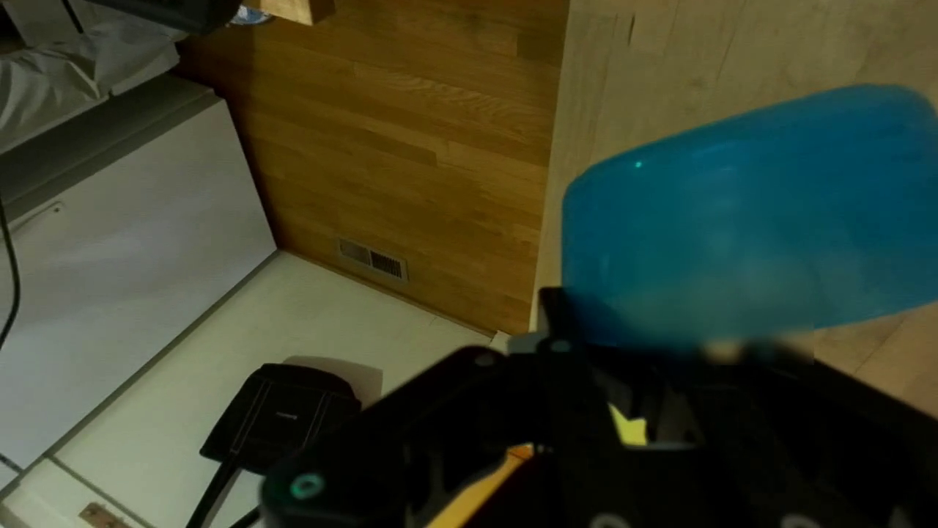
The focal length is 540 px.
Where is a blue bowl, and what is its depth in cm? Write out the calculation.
Location: (740, 221)
Edges: (736, 116), (774, 336)
Size in the image = sqrt((774 - 736)^2 + (336 - 116)^2) = 223 px
Physical size ≈ 4.8 cm
Depth = focal length * physical size / size in the image = 540 * 4.8 / 223 = 11.6 cm
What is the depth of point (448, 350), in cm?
201.3
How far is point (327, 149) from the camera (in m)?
1.79
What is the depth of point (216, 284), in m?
2.11
